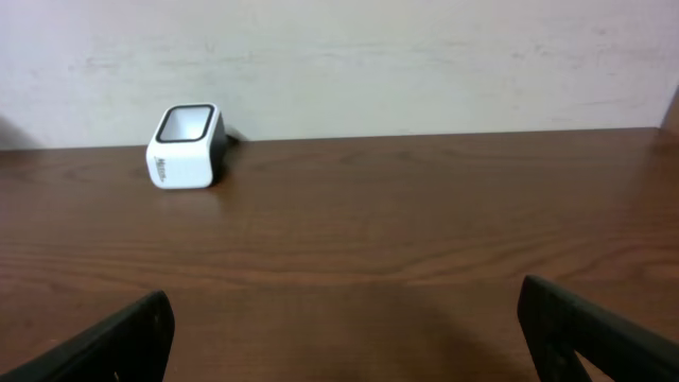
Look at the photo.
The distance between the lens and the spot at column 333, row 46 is 54 cm.
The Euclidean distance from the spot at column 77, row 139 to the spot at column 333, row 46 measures 50 cm.
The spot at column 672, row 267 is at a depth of 32 cm.
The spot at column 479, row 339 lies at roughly 27 cm from the camera.
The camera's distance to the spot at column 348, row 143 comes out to 60 cm.
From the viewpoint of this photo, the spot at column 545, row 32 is 52 cm away.
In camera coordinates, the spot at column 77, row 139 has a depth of 63 cm.
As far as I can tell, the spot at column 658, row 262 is 33 cm from the camera.
